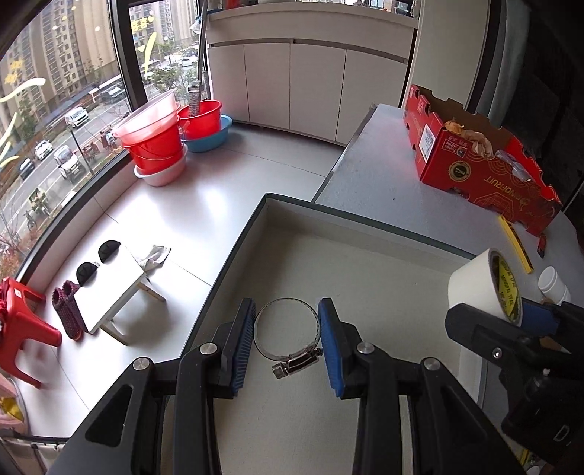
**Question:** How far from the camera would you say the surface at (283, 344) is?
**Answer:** 11.7 centimeters

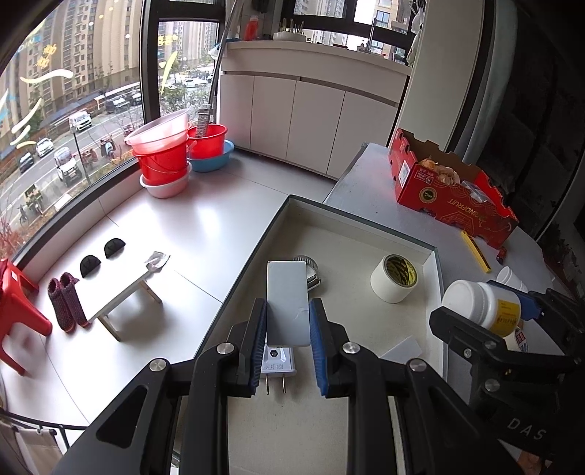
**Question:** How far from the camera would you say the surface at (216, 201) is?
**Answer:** 114.3 centimeters

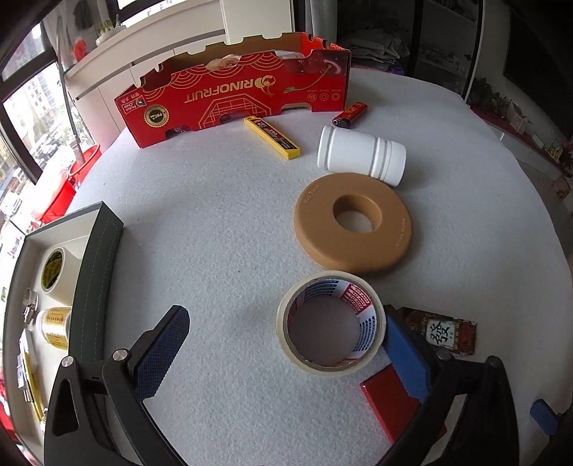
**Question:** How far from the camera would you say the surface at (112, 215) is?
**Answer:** 15.1 centimeters

